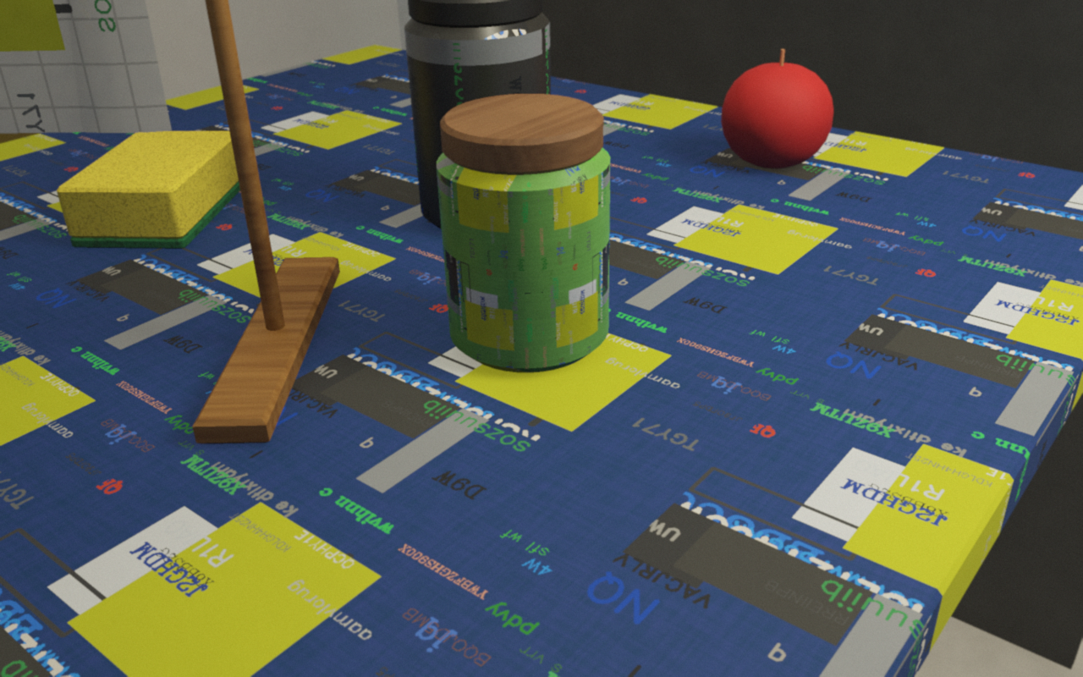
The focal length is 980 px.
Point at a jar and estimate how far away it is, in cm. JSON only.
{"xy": [525, 229], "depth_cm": 40.4}
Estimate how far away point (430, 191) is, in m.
0.576
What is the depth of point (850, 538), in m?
0.343
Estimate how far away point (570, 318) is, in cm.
43.1
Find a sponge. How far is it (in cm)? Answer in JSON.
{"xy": [151, 190], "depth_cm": 56.0}
